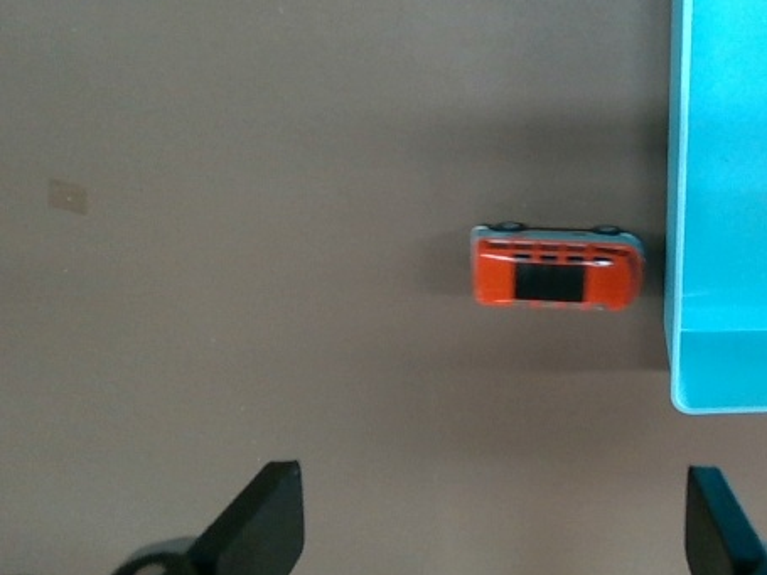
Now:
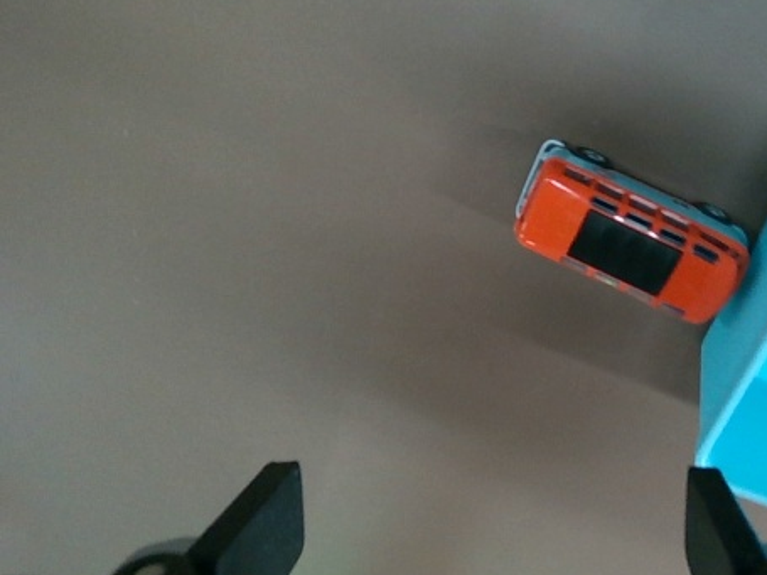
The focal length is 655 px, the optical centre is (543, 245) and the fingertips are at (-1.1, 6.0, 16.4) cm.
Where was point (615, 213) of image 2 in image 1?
[532, 259]
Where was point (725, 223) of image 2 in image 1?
[614, 234]
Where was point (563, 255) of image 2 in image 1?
[512, 300]
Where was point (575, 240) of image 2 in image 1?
[516, 287]
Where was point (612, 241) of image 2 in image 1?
[537, 278]
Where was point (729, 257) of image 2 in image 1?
[620, 256]
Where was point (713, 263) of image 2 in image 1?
[610, 265]
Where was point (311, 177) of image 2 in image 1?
[334, 316]
